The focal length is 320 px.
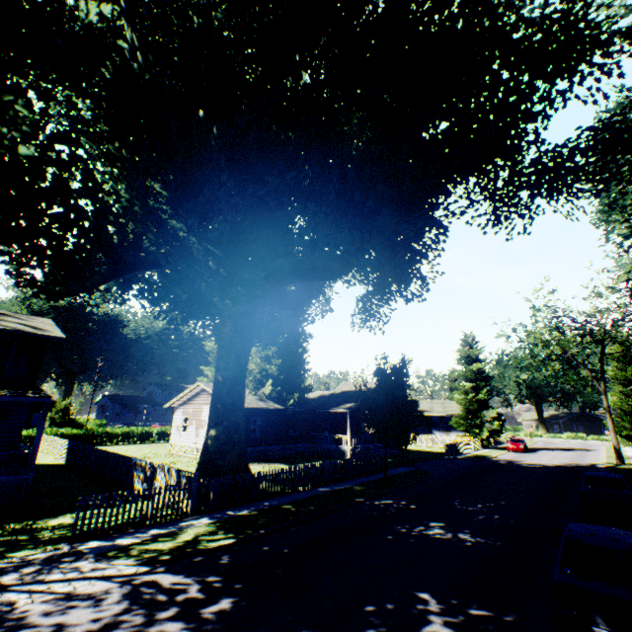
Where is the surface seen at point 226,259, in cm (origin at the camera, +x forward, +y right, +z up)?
(1241, -351, 223)

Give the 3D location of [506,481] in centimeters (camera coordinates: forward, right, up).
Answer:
(2072, 1246, -1084)

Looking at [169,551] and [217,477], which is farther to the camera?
[217,477]

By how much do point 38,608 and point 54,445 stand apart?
88.0 feet

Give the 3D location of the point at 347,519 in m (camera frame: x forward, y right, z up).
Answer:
(12.55, 1.24, -8.10)

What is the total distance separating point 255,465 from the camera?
24938mm

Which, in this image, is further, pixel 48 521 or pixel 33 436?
pixel 33 436

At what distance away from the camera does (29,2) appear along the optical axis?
9.30 m

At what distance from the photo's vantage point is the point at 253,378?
108 ft

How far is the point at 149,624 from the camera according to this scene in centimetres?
612

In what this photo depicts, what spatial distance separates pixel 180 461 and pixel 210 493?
49.9 ft

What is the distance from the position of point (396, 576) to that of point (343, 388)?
161ft

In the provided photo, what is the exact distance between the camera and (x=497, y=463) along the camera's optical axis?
2869 centimetres

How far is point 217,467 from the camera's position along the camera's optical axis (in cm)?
1443

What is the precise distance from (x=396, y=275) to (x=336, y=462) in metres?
13.8

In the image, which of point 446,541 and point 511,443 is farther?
point 511,443

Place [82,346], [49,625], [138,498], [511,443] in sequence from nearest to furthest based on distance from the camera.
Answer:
[49,625] → [138,498] → [511,443] → [82,346]

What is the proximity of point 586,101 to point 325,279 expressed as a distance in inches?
555

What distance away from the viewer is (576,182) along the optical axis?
48.8ft

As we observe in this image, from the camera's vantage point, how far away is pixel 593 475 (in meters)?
14.3

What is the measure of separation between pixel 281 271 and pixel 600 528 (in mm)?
15660

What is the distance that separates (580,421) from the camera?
73.6 metres

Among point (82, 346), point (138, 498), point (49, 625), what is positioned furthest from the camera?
point (82, 346)
